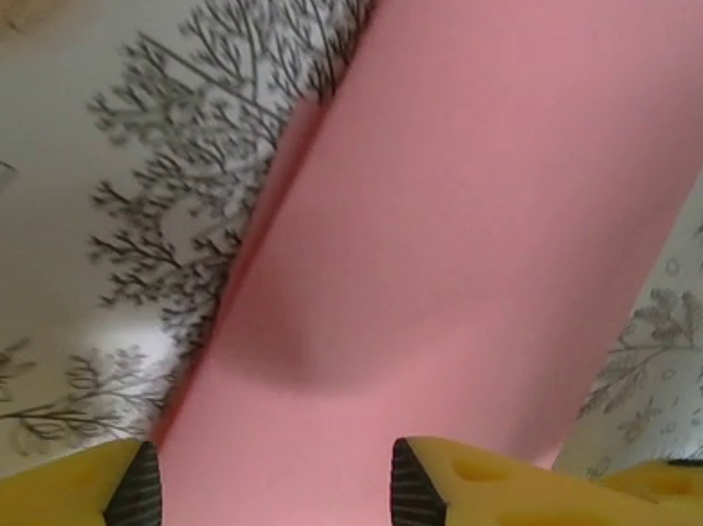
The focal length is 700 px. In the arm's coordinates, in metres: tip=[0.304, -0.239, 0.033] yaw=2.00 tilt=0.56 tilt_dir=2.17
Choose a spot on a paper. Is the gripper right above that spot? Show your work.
Paper: pixel (491, 139)
Spot straight below the gripper: (223, 411)
Gap right in the picture: about 0.049 m
Gap up in the picture: about 0.035 m
Picture right, in the arm's axes = (cos(yaw), sin(yaw)) = (cos(2.00), sin(2.00)) = (-0.416, 0.909)
Picture up, in the arm's axes = (-sin(yaw), cos(yaw)) = (-0.909, -0.416)
Move = gap right * picture right + gap up * picture up = 0.049 * (-0.416, 0.909) + 0.035 * (-0.909, -0.416) = (-0.052, 0.030) m
New position = tip + move = (0.304, -0.239) + (-0.052, 0.030) = (0.252, -0.209) m
Distance to move = sqrt((-0.052)^2 + 0.030^2) = 0.060 m
Lined up (within 0.02 m)? 0.060 >= 0.02, so no
